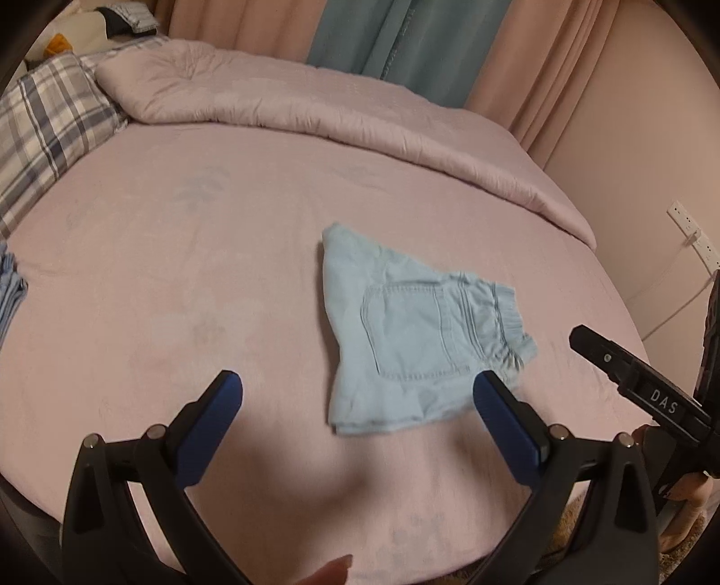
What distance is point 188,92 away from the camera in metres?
0.441

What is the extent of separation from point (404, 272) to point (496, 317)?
12.7 centimetres

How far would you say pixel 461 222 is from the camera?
50.8cm

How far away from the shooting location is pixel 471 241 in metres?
0.474

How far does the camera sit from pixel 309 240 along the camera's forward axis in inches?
13.58

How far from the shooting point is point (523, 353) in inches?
10.14

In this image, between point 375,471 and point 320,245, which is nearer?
point 375,471

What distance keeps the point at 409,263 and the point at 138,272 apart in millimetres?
319

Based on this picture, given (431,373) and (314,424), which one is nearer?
(314,424)

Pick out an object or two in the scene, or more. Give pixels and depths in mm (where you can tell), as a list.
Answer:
- pink bed (179,269): 258 mm
- wall socket (688,229)
- folded pink duvet (314,99): 545 mm
- plaid pillow (49,121)

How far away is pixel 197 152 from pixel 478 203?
0.628 meters

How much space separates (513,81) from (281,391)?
5.348 feet

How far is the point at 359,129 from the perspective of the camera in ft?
1.806

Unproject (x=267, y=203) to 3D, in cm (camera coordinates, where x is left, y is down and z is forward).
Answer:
(13.2, -13.3, 37.0)

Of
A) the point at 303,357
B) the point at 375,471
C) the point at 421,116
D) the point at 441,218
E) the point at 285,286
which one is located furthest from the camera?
the point at 421,116

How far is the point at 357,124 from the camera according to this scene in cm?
54.8

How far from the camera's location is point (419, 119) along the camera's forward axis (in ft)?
2.465

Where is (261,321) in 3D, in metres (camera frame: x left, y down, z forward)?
(0.095, 0.027, 0.256)
